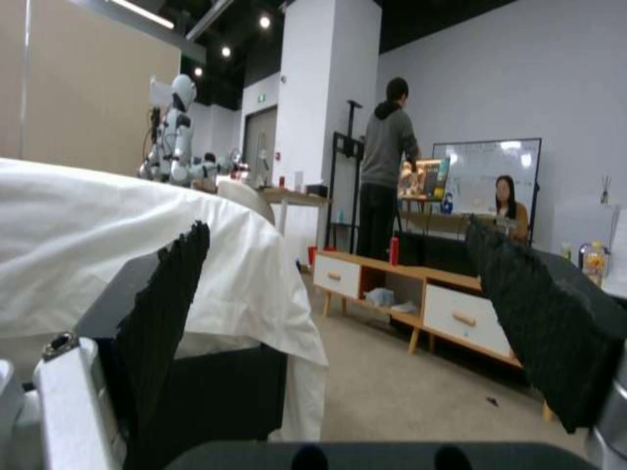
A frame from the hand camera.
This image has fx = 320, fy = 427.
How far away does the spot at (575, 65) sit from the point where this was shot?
3725 mm.
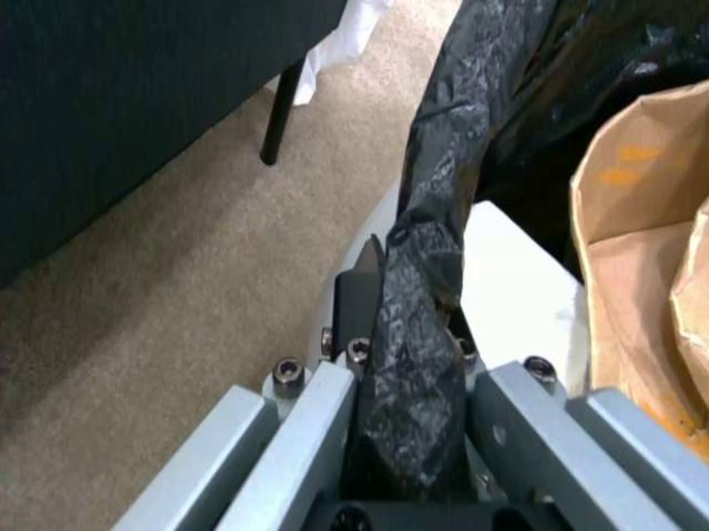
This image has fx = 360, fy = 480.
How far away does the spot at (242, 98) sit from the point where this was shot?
320 mm.
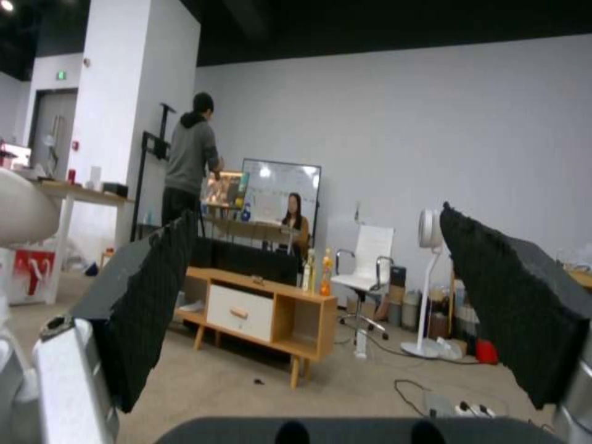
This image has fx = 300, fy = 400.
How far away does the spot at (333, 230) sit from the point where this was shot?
4633 mm.
